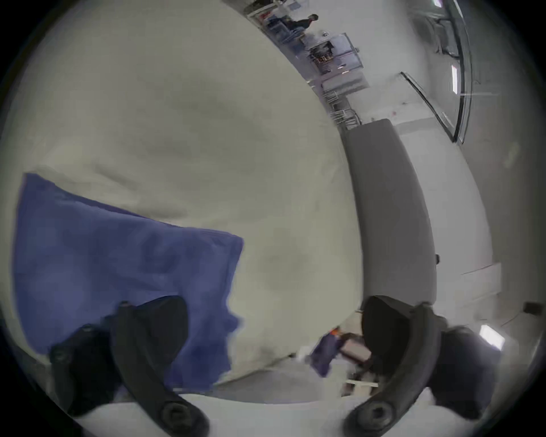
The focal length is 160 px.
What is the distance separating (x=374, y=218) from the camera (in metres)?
0.943

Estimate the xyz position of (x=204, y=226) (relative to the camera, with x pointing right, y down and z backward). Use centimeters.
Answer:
(-9.5, 1.1, -20.9)

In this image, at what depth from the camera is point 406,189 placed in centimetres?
83.2

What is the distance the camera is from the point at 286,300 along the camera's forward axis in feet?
1.029

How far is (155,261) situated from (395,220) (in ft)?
3.756

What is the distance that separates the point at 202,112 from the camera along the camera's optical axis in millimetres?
224

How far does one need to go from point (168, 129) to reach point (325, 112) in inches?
50.48

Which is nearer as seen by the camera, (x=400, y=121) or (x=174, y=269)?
(x=174, y=269)

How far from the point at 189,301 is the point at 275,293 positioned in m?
0.173

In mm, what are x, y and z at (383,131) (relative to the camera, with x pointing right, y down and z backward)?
(924, -739, -1030)

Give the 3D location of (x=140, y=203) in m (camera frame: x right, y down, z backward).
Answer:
(-0.154, -0.018, -0.146)

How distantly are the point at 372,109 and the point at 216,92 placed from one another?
885.0cm

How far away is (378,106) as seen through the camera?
541.1cm

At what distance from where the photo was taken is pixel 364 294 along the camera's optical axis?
0.839 m

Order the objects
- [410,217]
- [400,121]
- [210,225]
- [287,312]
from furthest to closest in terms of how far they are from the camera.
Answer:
[400,121] → [410,217] → [287,312] → [210,225]

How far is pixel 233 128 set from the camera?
27.8 centimetres

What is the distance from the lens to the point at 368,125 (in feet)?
3.702

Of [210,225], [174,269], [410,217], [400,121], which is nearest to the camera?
[174,269]

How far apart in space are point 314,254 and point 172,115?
454mm

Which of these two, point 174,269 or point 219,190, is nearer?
point 174,269

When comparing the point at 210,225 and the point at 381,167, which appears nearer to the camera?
the point at 210,225

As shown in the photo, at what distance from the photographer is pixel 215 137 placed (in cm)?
24.2

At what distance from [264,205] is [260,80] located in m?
0.428
